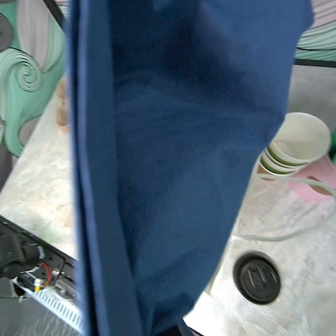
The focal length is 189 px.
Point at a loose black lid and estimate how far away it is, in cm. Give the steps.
Pixel: (256, 279)
Edge pixels: (237, 289), (276, 268)
Apparent span = sqrt((276 - 237)^2 + (289 - 268)^2) = 44 px
Physical span: about 9.0 cm
Depth = focal length * physical span / apparent span = 189 * 9.0 / 44 = 38.7 cm
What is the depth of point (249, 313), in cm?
40.2
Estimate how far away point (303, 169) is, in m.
0.387
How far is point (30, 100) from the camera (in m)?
0.753
